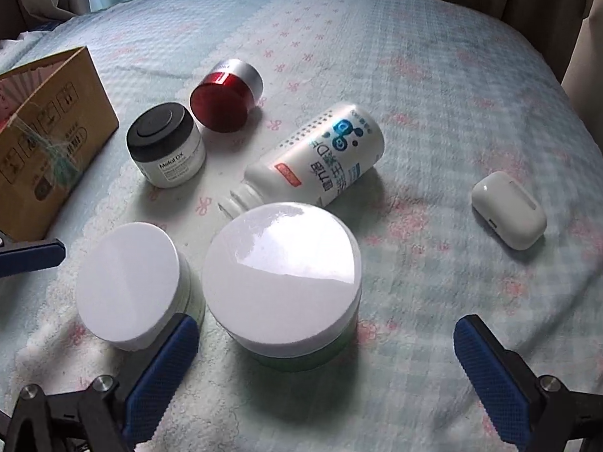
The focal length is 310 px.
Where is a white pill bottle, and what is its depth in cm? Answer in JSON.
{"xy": [311, 167], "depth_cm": 16.6}
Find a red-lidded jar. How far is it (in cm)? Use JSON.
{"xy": [222, 102], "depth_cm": 22.0}
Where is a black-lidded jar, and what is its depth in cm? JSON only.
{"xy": [163, 140], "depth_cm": 17.8}
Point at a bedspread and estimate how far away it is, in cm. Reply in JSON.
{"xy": [377, 442], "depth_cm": 12.0}
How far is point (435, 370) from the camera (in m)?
0.14
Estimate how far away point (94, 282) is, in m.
0.13
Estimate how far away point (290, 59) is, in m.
0.30
